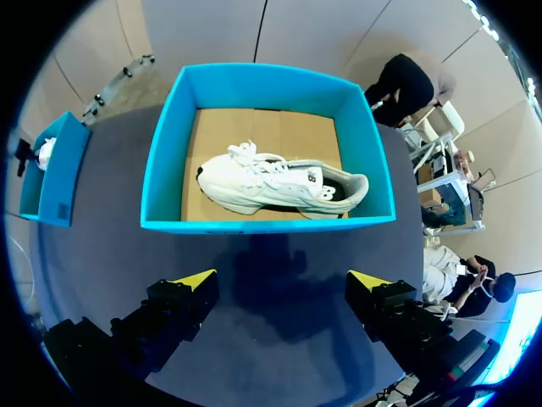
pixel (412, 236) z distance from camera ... 17.0 in
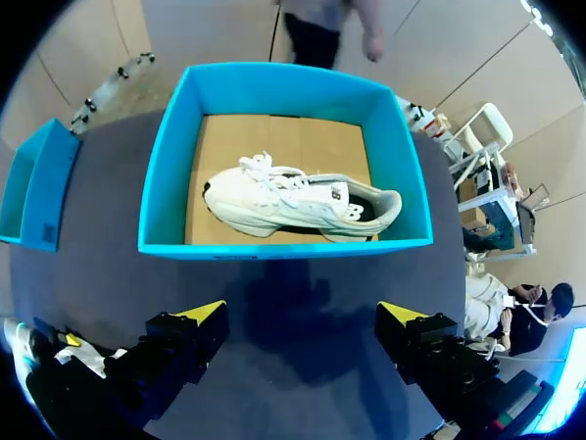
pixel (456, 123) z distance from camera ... 58.1 in
